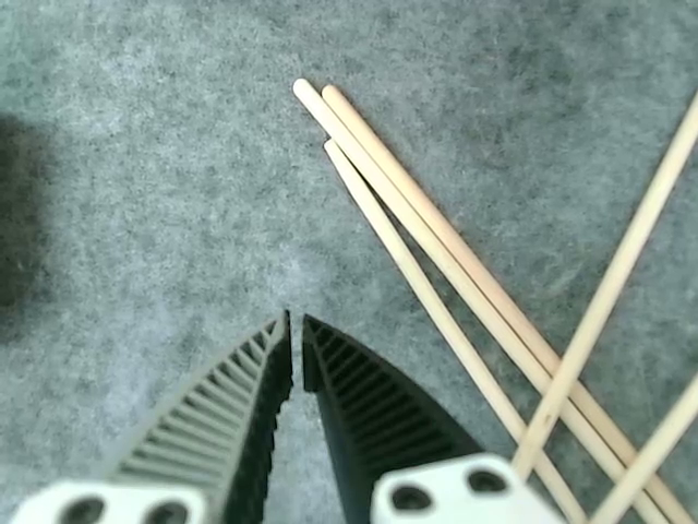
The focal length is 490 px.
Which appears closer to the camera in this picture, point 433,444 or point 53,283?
point 433,444

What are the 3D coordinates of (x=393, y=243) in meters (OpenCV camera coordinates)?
(0.014, -0.007, 0.153)

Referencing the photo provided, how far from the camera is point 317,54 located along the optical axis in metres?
0.16

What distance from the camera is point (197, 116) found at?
0.16 metres

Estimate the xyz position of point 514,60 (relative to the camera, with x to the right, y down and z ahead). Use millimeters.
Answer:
(50, -63, 151)

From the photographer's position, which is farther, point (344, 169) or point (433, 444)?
point (344, 169)

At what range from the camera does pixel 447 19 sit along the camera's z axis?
0.15 meters

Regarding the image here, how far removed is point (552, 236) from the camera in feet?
0.49

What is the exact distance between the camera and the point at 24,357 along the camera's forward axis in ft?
0.54

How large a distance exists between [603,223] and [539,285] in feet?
0.09

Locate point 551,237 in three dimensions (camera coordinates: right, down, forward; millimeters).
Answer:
(62, -9, 151)

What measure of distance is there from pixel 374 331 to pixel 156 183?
85 millimetres

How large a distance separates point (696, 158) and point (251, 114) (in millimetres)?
135

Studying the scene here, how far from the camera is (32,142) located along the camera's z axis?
0.16m

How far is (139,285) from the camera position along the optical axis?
16.0cm

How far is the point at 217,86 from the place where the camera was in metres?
0.16

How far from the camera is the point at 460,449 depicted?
8.1 cm

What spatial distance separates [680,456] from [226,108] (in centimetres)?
17.5

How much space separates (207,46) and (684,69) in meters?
0.15

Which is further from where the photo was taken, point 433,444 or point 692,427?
point 692,427

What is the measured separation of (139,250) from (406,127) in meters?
0.10
